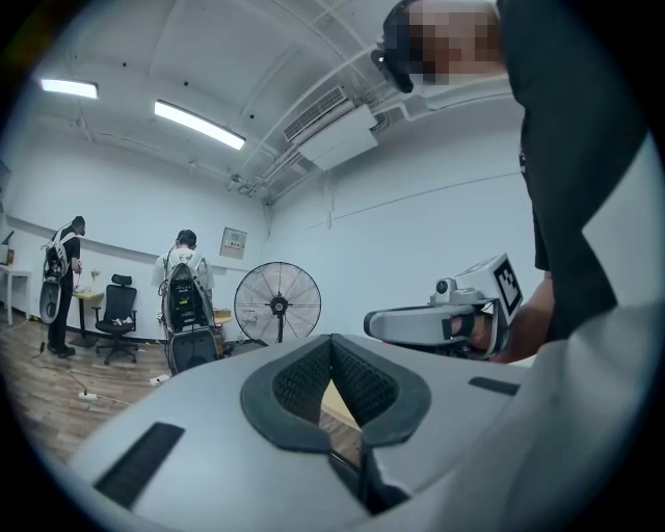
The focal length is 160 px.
Judging by eye, the spot at pixel 274,144 is 2.1 m from the camera.
As the crow flies, the spot at pixel 274,144 to the spot at pixel 330,115 is 1.2 m.
In the depth comparison of the spot at pixel 340,307 and the spot at pixel 425,331, the closer one is the spot at pixel 425,331.
Between the spot at pixel 245,200 and the spot at pixel 330,115, the one that comes first in depth is the spot at pixel 330,115.
In camera coordinates, the spot at pixel 441,195 has a depth of 1.3 m.
